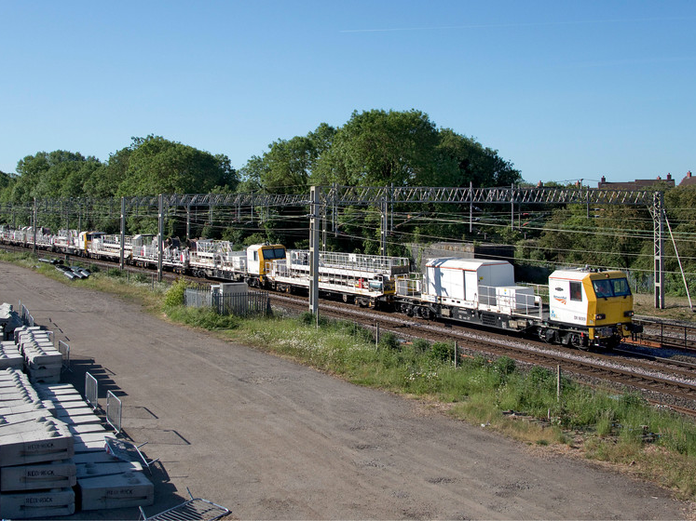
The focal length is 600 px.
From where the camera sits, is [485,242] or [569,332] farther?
[485,242]

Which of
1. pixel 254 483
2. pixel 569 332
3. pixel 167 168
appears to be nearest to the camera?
pixel 254 483

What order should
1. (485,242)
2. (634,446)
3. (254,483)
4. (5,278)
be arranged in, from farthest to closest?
(485,242)
(5,278)
(634,446)
(254,483)

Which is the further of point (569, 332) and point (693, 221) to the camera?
point (693, 221)

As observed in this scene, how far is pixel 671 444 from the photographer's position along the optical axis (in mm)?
12195

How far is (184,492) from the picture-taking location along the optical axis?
1004 cm

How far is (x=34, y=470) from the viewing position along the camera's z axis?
344 inches

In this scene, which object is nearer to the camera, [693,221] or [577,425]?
[577,425]

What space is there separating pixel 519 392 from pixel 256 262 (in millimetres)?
27694

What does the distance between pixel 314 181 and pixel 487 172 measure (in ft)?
93.0

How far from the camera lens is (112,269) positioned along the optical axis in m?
48.0

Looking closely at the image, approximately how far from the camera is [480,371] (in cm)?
1698

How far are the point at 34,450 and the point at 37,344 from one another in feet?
30.4

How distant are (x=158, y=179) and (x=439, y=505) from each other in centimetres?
7321

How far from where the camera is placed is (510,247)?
4892cm

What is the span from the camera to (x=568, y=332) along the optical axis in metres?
22.9

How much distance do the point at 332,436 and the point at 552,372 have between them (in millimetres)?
7957

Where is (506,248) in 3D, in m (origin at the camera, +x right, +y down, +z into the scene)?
(12.69, -0.94, 48.41)

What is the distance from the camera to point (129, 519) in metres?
8.95

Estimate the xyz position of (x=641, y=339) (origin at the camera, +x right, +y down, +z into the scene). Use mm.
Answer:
(11914, 3197, 24660)

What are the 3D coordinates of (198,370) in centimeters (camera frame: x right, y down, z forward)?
(-462, 342, 1847)

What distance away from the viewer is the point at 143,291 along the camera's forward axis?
37.6 meters

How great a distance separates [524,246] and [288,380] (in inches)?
1856
